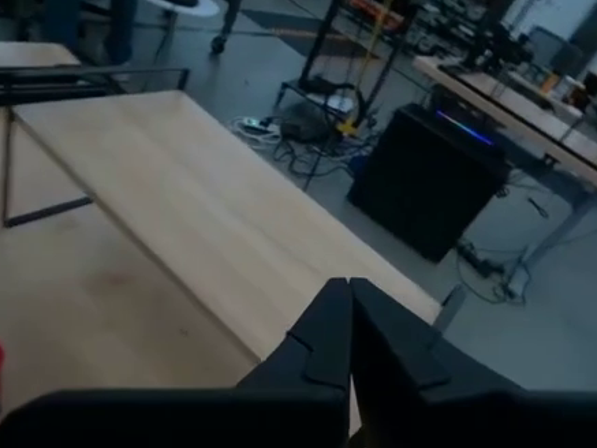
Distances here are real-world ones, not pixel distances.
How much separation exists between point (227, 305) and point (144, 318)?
18.2 cm

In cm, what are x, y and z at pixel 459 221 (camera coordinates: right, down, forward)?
(77.0, -1.0, 211.0)

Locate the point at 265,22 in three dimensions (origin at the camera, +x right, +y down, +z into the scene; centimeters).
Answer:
(-30.4, -188.2, 413.0)

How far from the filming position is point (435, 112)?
2.281 m

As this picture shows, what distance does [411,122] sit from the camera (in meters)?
2.049

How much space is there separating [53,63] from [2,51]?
0.076 meters

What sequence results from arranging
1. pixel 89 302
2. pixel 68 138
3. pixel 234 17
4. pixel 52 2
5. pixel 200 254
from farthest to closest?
pixel 234 17 → pixel 52 2 → pixel 89 302 → pixel 68 138 → pixel 200 254

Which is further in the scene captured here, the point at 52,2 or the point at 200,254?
the point at 52,2

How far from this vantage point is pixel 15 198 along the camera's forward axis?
52.7 centimetres

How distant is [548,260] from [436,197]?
1260mm

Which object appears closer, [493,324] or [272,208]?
[272,208]

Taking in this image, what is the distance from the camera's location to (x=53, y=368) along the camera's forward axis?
0.397 metres

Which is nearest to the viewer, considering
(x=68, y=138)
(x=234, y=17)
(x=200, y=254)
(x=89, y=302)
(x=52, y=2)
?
(x=200, y=254)

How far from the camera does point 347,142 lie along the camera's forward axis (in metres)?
2.731

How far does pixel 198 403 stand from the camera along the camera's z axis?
0.035m

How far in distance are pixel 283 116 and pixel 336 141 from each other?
0.373m

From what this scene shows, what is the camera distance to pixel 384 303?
8.6 centimetres

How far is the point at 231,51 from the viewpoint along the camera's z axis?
3.316m

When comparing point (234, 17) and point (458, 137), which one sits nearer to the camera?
point (458, 137)

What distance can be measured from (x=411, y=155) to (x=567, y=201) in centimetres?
103.6

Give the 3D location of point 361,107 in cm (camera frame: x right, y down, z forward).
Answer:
(37.6, -69.5, 263.7)

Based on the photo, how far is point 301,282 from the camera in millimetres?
380

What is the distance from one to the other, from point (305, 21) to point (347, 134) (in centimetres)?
258.2
